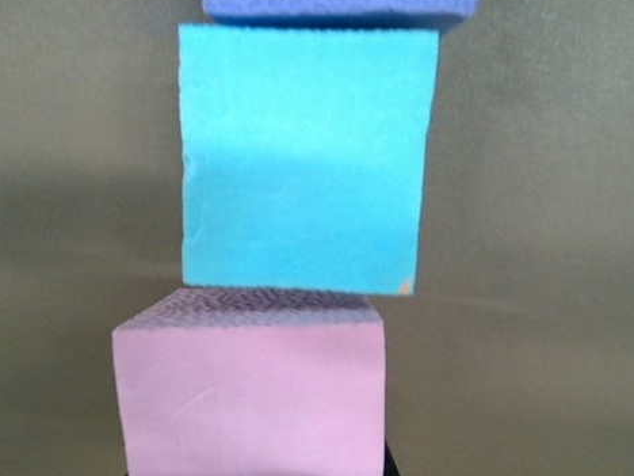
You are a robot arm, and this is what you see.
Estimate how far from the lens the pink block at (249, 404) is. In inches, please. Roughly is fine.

About 4 in.

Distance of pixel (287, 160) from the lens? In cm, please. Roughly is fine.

I'd estimate 11 cm.

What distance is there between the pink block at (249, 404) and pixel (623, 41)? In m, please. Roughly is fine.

Around 0.16 m, point to point.

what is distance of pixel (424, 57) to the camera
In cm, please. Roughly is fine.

It's 11 cm away.

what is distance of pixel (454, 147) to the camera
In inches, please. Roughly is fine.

Close to 7 in.

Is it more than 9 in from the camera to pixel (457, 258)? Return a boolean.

false

